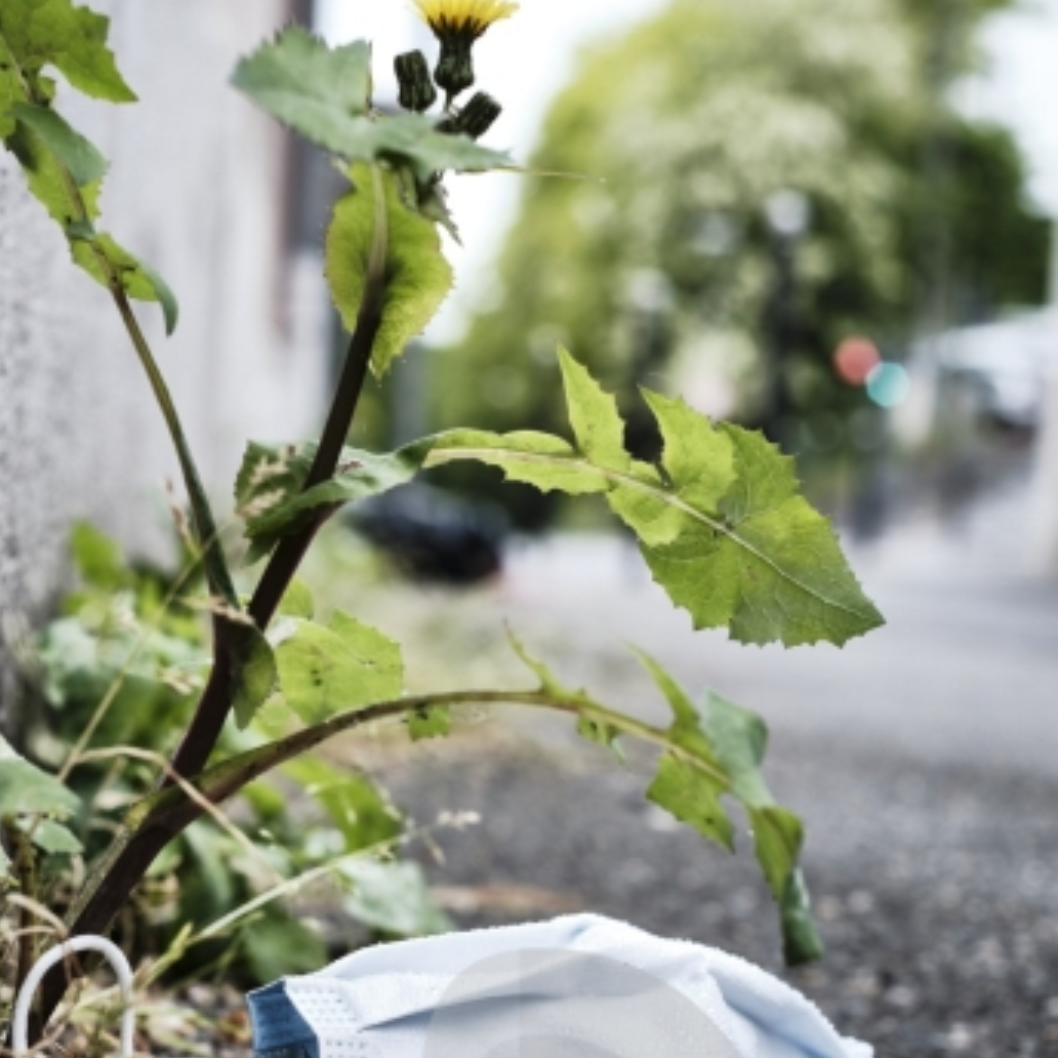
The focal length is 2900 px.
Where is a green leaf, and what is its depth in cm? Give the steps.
Location: (696, 515)
Opposite edges: (438, 435), (881, 622)
Size in pixels = √((881 - 438)² + (622 - 435)²) = 481 px
Actual size ≈ 12.4 cm
Distance from the camera = focal length · actual size / size in pixels = 2900 · 12.4 / 481 = 74.8 cm
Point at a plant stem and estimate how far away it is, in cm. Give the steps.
Location: (259, 601)
Opposite edges: (38, 1031), (382, 182)
Size in pixels = √((382 - 38)² + (1031 - 182)²) = 916 px
Actual size ≈ 23.6 cm
Distance from the camera = focal length · actual size / size in pixels = 2900 · 23.6 / 916 = 74.7 cm
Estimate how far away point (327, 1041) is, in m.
0.745
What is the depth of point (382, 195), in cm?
68.6
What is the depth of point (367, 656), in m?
0.786
